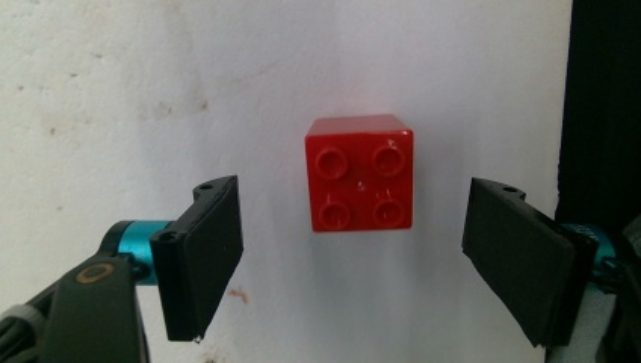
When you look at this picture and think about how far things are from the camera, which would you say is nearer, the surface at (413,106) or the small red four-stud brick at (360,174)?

the small red four-stud brick at (360,174)

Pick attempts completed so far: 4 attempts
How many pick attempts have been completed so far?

4 attempts

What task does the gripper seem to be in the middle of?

Picking up a toy brick

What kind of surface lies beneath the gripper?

It is a white surface with a few small marks and stains.

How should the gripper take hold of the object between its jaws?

Center it, then squeeze opposite sides gently

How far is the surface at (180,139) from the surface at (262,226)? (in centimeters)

5.2 cm

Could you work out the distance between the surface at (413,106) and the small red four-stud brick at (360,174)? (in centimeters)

5.3 cm

